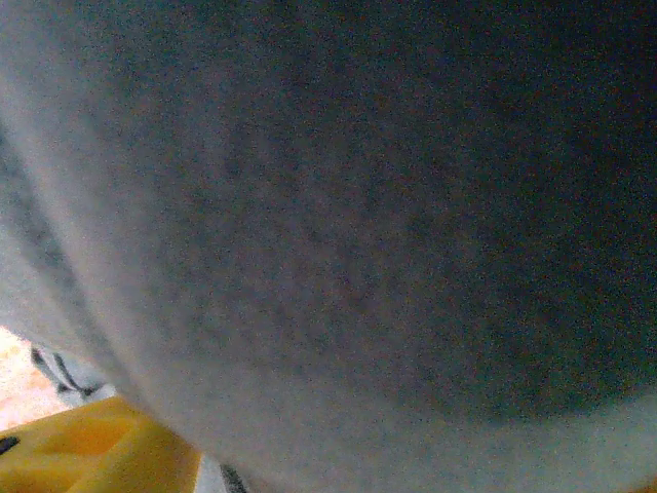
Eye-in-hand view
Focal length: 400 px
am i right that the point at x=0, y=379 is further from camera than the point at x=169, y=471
yes
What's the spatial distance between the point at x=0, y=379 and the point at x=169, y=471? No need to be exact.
60 cm
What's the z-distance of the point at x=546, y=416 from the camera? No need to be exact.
5 cm
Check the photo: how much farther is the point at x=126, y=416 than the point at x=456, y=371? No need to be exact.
2 cm
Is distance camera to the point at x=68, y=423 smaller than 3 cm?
no
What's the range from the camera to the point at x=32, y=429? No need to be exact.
7 cm
